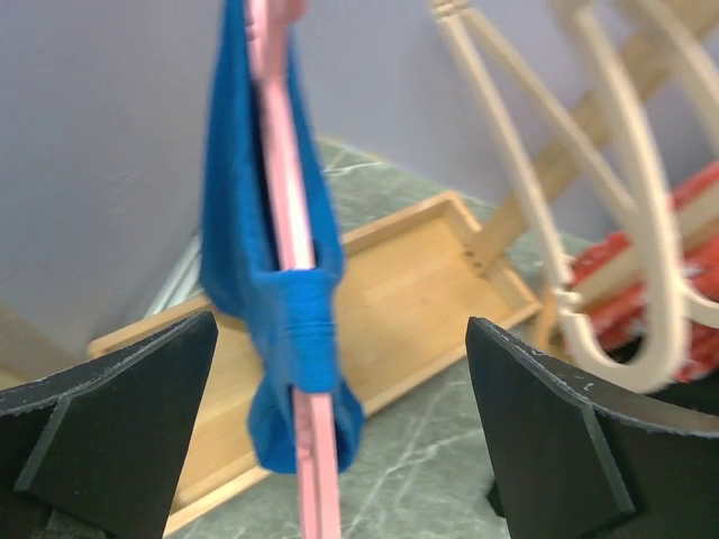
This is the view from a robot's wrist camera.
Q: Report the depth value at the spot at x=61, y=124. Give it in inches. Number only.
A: 14.0
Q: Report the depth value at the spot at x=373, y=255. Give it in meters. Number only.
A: 0.695
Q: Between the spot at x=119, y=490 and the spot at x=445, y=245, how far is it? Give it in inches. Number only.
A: 26.4
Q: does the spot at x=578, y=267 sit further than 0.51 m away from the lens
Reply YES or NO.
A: YES.
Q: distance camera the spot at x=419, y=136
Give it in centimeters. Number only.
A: 73.2
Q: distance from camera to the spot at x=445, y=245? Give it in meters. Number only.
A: 0.727
